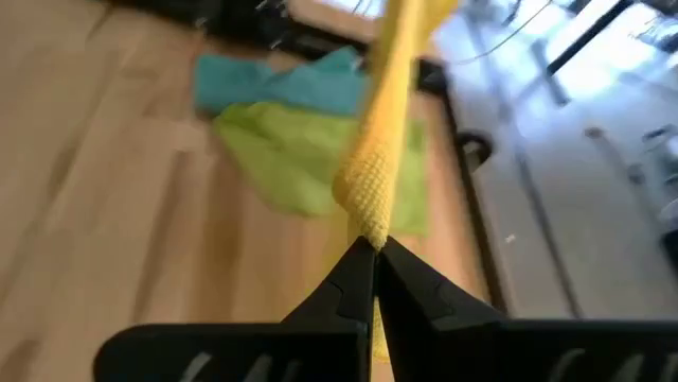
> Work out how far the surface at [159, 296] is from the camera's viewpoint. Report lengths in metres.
0.31 m
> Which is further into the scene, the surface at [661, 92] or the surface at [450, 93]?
the surface at [661, 92]
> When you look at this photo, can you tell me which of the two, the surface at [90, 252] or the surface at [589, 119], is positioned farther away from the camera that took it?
the surface at [589, 119]
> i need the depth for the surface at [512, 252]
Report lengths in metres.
1.73 m
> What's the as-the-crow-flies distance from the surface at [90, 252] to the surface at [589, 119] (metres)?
3.32 m
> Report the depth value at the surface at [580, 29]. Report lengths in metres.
3.51 m
